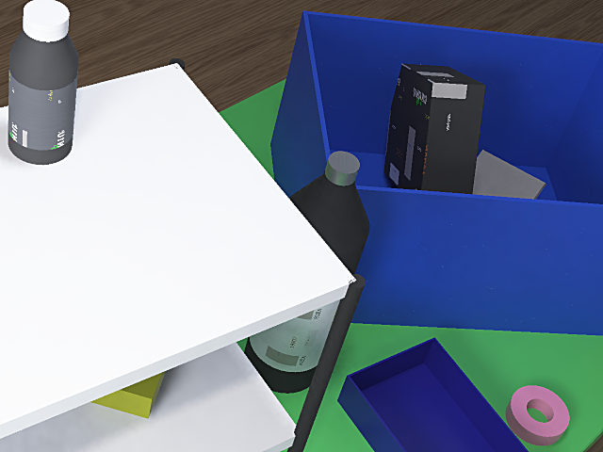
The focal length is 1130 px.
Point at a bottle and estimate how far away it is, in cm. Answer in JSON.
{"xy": [42, 85], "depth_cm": 77.2}
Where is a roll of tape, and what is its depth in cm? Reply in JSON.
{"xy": [531, 426], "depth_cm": 125.3}
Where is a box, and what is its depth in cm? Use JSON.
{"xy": [434, 129], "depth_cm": 128.3}
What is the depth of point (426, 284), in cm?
128.9
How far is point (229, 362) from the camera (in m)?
0.987
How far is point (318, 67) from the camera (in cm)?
142.0
